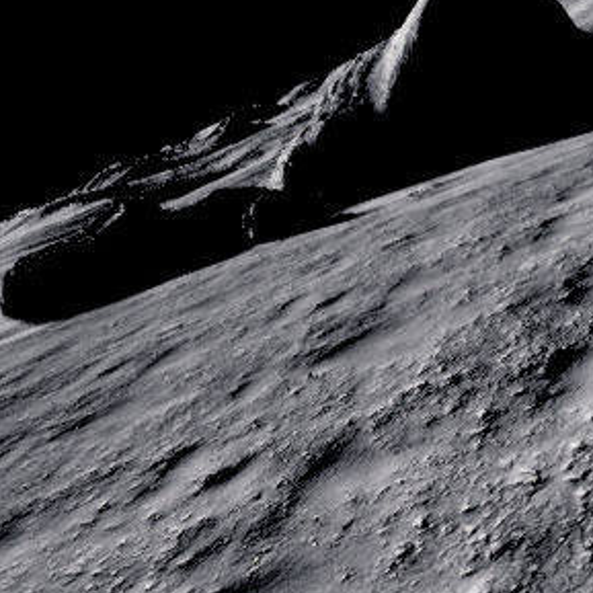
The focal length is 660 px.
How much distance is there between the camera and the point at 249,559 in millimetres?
4811

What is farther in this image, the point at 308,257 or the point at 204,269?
the point at 204,269

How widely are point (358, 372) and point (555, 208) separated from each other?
4634 millimetres

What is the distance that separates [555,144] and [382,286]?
9192mm

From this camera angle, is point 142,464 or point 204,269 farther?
point 204,269

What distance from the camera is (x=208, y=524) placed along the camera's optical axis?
5.58 metres

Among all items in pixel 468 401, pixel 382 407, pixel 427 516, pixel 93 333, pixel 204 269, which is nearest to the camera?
pixel 427 516

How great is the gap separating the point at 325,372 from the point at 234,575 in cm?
318

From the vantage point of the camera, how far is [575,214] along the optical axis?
883cm

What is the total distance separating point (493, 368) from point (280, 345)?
150 inches

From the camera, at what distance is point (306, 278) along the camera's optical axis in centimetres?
1194

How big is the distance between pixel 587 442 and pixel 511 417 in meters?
0.80

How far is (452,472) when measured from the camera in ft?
15.2

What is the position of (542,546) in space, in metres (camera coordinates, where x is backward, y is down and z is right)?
(-3.51, 1.46, 1.45)

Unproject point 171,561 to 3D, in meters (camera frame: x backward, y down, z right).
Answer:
(-5.30, 2.17, -1.02)

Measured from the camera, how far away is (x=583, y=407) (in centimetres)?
465

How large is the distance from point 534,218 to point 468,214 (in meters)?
1.88

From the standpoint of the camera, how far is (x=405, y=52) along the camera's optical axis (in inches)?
901

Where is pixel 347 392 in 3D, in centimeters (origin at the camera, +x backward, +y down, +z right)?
(-675, 101, 54)

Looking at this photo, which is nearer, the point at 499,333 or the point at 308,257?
the point at 499,333

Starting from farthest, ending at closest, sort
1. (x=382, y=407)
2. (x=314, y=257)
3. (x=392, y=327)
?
(x=314, y=257) → (x=392, y=327) → (x=382, y=407)

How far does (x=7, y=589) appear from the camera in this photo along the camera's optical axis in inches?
243

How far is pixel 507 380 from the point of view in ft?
18.1
